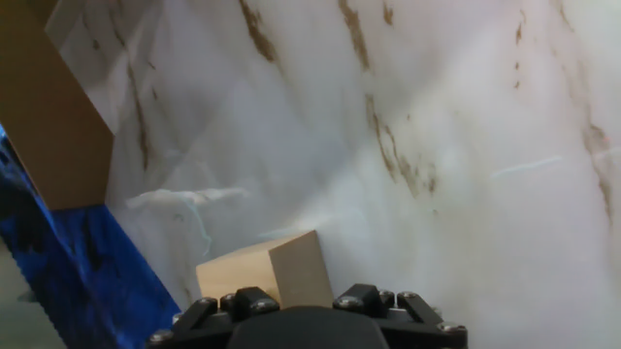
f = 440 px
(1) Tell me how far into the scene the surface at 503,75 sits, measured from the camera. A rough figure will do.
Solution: Approximately 0.24 m.
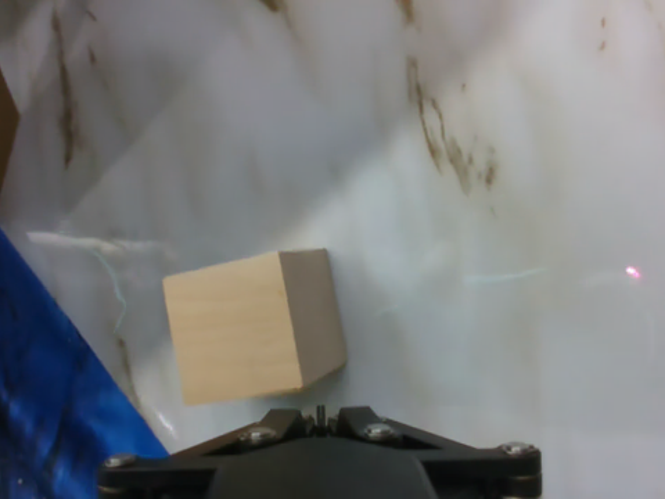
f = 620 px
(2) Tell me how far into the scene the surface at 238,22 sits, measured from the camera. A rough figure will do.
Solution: Approximately 0.34 m.
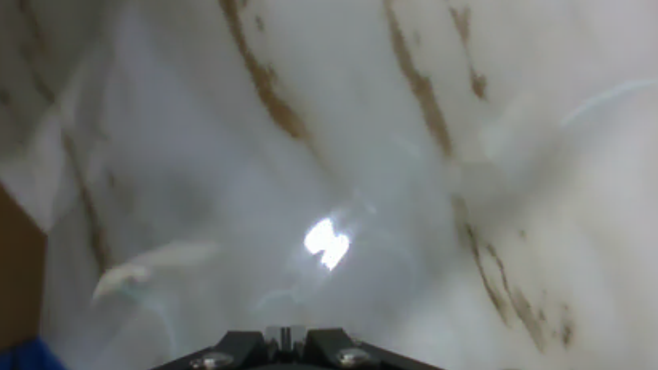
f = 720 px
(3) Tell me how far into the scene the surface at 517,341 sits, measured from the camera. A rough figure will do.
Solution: Approximately 0.32 m.
